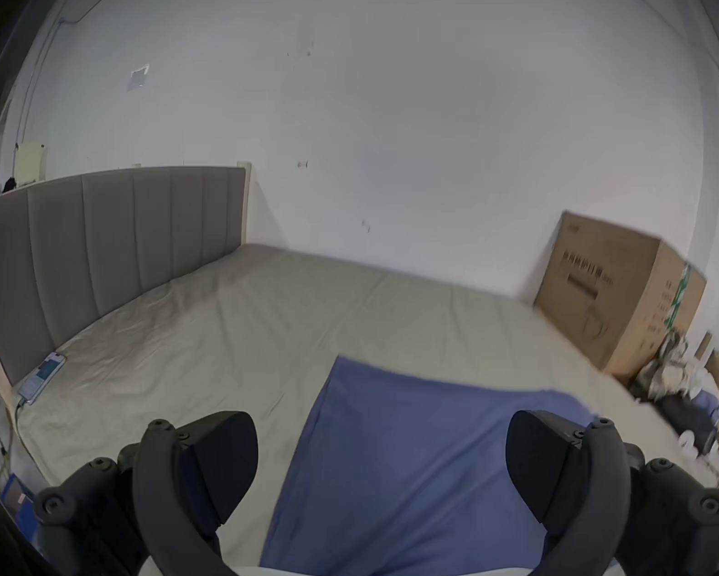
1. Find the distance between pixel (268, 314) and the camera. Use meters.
The depth is 0.639 m.
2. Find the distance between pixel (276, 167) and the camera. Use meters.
The depth is 1.076 m.
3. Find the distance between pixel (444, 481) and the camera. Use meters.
The depth is 0.288 m.
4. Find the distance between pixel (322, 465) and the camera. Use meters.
The depth is 0.301 m.
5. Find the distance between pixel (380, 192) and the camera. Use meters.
The depth is 1.066 m.
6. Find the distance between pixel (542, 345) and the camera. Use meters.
The depth is 0.707 m.
